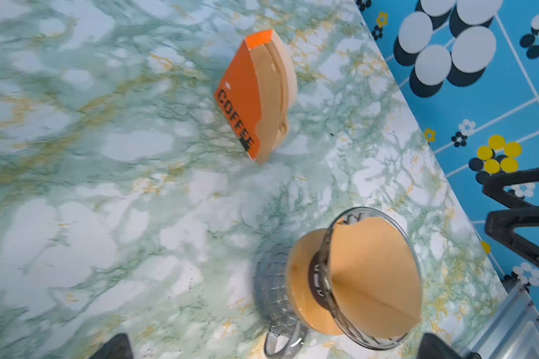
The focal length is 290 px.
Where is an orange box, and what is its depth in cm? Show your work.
Location: (256, 94)
Endpoints: (237, 51), (286, 135)
Span in the image = sqrt((286 - 237)^2 + (135 - 51)^2) = 97 px
Actual span: about 12.9 cm
Depth = focal length * actual span / span in the image = 290 * 12.9 / 97 = 38.6 cm
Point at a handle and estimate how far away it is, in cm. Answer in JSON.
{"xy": [279, 356], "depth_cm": 33.9}
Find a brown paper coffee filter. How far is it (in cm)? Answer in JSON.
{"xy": [375, 278], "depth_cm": 28.3}
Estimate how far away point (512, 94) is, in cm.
54.5
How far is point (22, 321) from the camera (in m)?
0.278
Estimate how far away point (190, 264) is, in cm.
35.6
